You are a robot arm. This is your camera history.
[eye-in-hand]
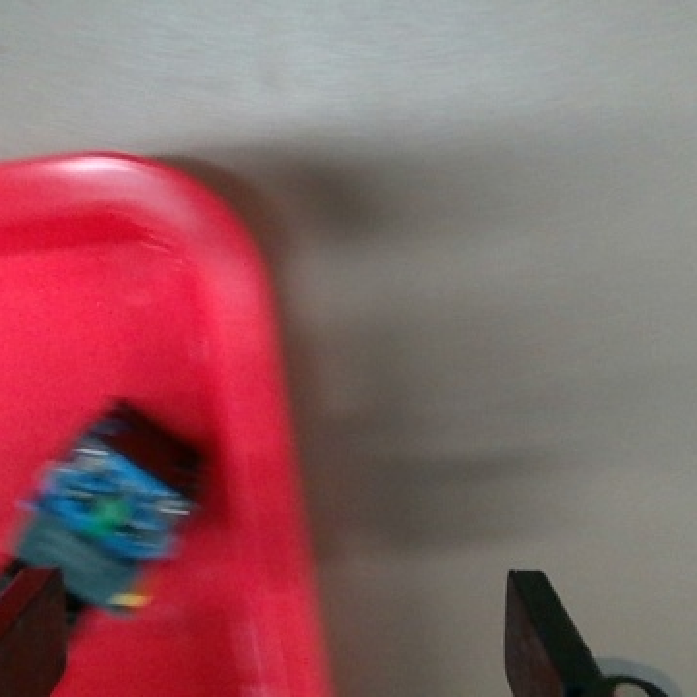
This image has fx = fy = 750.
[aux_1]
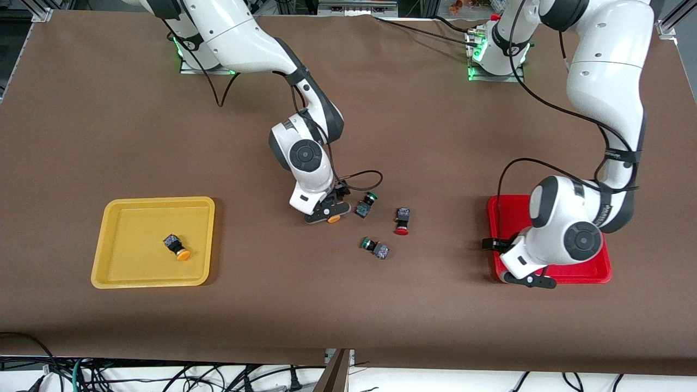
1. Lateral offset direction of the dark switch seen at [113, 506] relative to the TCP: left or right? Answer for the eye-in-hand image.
Left
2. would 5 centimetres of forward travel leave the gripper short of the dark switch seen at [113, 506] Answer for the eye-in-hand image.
No
